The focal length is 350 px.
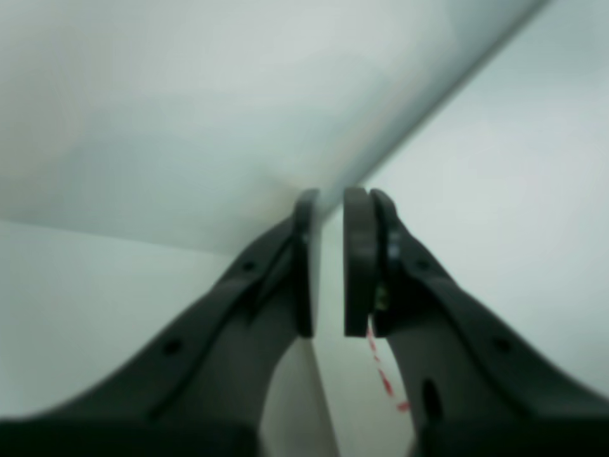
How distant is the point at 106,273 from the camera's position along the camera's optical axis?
660mm

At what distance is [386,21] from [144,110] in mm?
340

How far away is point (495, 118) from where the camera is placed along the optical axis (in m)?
0.43

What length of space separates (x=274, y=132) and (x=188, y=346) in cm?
52.0

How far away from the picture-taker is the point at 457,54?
499 mm

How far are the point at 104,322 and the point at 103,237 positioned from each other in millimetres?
156

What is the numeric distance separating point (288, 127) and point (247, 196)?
0.17 meters

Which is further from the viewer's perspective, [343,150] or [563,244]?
[343,150]

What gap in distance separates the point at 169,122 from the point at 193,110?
0.128 ft

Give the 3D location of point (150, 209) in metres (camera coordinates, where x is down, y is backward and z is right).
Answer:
(-0.033, -0.645, -0.270)

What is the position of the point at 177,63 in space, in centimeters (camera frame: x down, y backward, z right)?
(-20.3, -44.4, -15.4)

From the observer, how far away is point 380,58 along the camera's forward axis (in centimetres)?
48.7

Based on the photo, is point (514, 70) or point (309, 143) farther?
point (309, 143)

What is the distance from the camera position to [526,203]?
0.38m

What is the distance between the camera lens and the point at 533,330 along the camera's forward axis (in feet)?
1.15

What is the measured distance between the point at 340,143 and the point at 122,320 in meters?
0.50

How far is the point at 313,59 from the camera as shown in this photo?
0.47 m

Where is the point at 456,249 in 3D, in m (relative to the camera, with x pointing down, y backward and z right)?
(0.029, -0.449, 0.207)

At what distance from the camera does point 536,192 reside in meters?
0.37

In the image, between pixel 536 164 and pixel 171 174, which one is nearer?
pixel 536 164

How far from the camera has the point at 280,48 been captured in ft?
1.47
